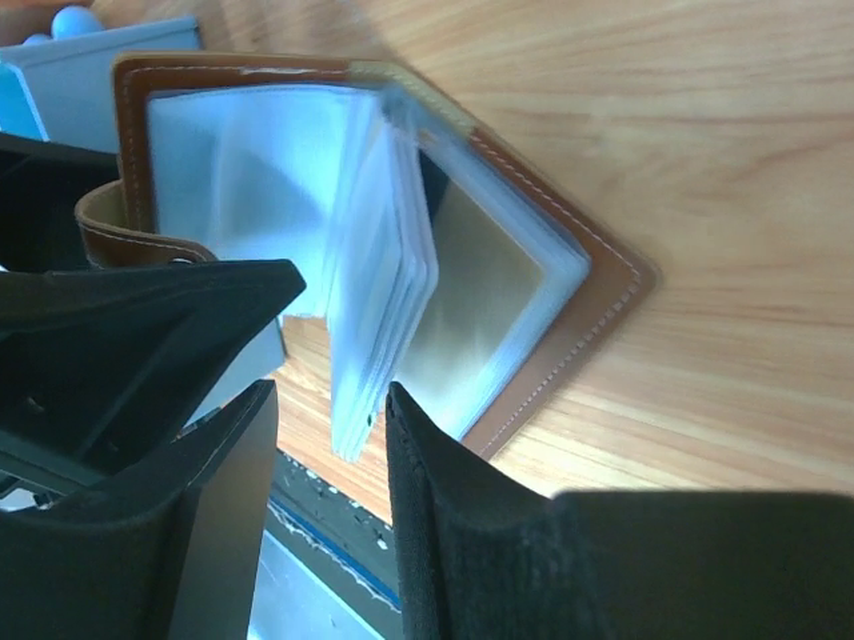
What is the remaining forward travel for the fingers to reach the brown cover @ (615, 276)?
0.010 metres more.
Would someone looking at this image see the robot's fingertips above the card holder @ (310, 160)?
No.
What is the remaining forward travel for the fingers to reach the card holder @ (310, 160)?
0.058 metres more.
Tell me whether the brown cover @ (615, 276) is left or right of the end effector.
The answer is right.
